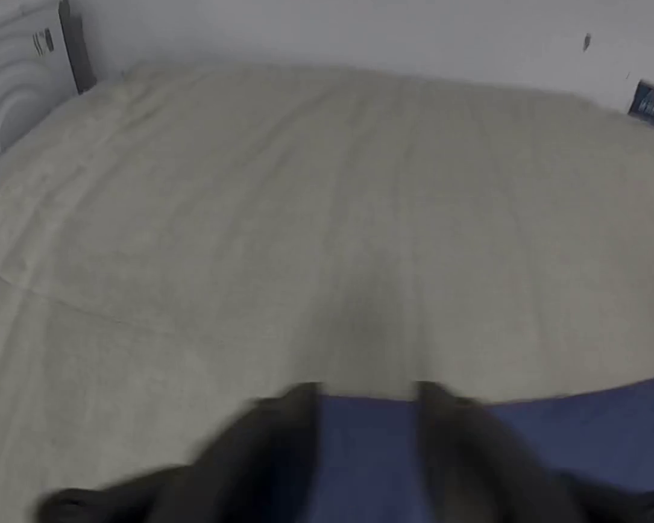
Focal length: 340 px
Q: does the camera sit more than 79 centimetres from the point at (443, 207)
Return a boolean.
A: False
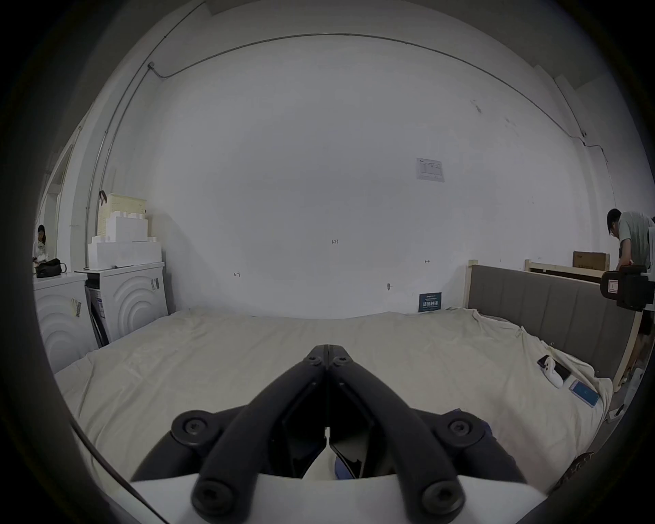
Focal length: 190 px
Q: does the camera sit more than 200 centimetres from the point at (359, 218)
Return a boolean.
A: False
